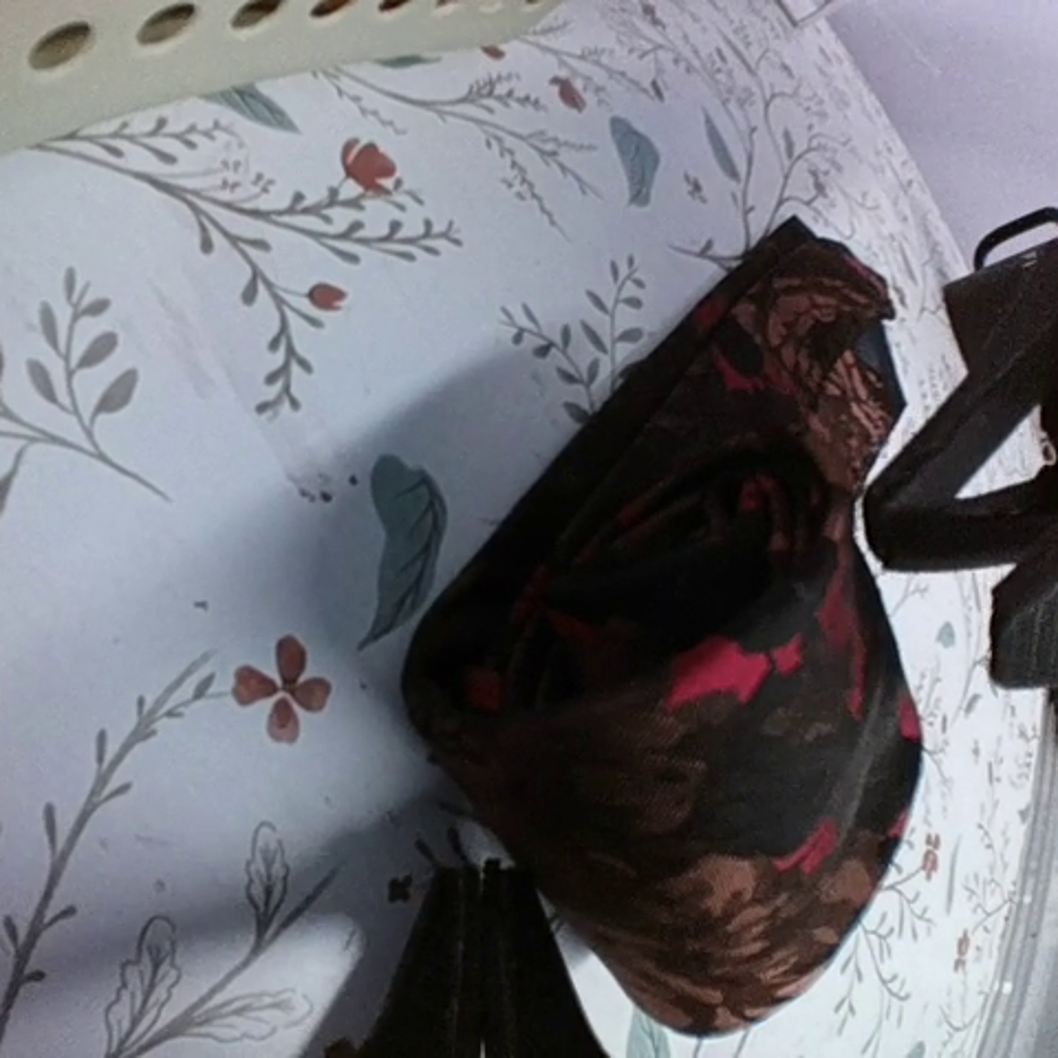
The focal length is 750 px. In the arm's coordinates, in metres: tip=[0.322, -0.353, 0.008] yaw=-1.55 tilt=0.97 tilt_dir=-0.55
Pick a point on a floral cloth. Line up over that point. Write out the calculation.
Floral cloth: pixel (710, 728)
Where the gripper would land: (483, 899)
Error right in the picture ≈ -0.002 m
Error up in the picture ≈ 0.021 m
Picture right, in the arm's axes = (cos(yaw), sin(yaw)) = (cos(-1.55), sin(-1.55)) = (0.021, -1.000)
Picture up, in the arm's axes = (-sin(yaw), cos(yaw)) = (1.000, 0.021)
Move = error right × picture right + error up × picture up = -0.002 × (0.021, -1.000) + 0.021 × (1.000, 0.021) = (0.021, 0.002) m
Goal = tip + move = (0.322, -0.353) + (0.021, 0.002) = (0.343, -0.351) m
Distance to move = √(0.021² + 0.002²) = 0.021 m
Lined up before the move (within 0.02 m)? 0.021 ≥ 0.02, so no
